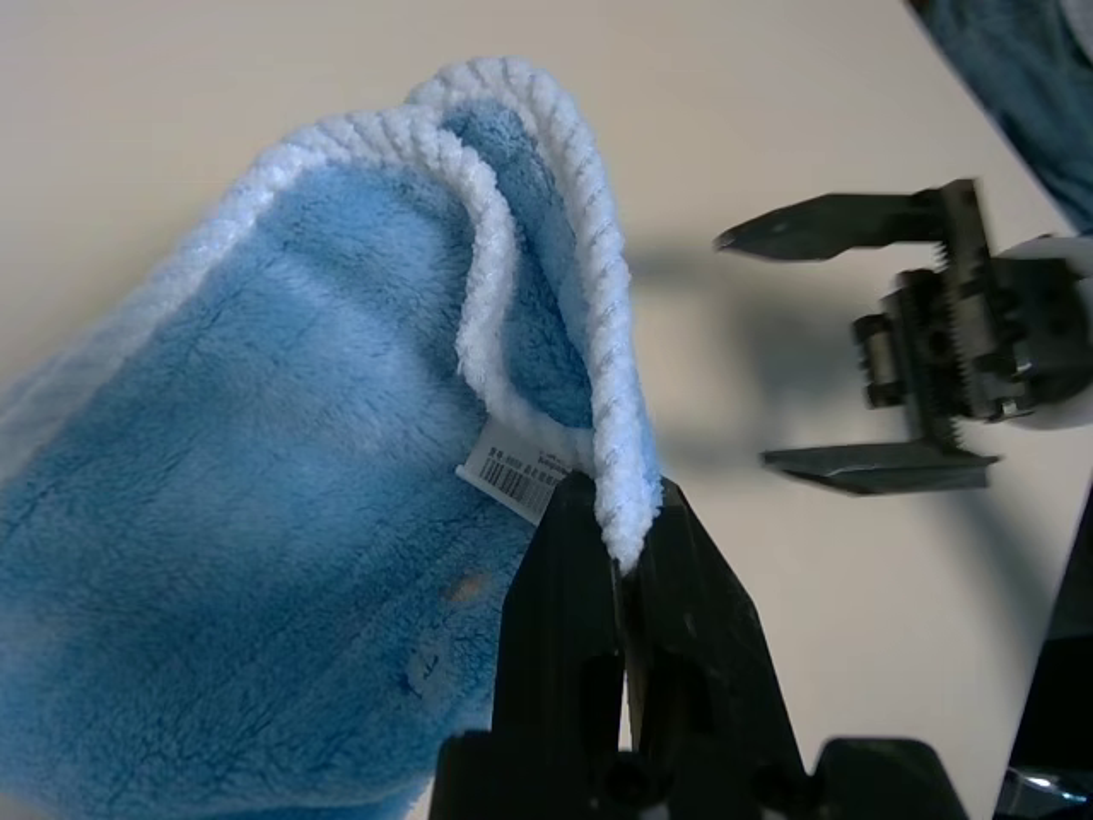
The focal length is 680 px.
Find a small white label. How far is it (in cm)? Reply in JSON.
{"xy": [514, 474], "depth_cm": 12.4}
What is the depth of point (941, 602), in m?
0.307
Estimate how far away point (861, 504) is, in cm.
30.2
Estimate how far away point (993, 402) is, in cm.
21.5
